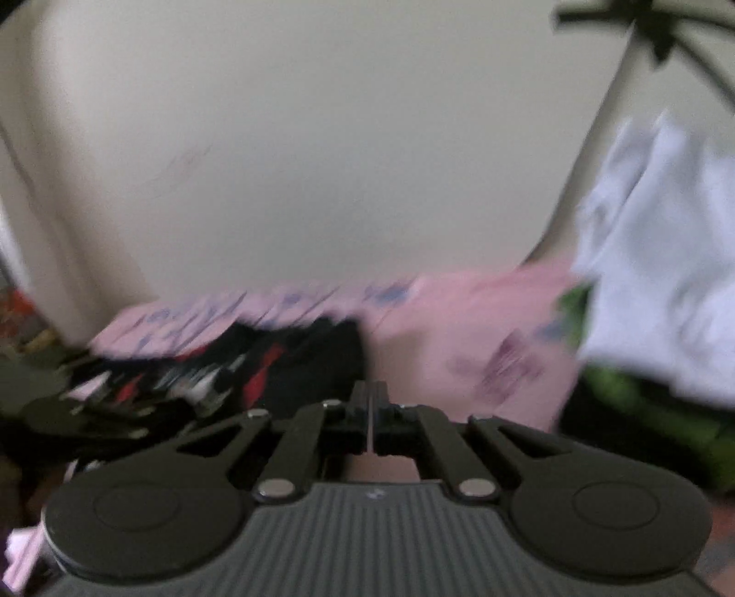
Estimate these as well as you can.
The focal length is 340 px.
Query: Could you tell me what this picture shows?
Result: A blurry view past a dark gripper shows rumpled fabrics on and around a pink patterned cloth, with a pale wall behind.
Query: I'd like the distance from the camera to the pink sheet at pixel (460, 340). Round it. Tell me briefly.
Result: From the lens, the pink sheet at pixel (460, 340) is about 31 cm away.
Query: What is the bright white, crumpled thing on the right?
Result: A white cloth
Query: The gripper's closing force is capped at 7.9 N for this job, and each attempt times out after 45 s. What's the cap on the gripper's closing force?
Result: 7.9 N
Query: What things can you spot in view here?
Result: Gripper, pink patterned cloth, dark fabric, white cloth, green fabric, pale wall
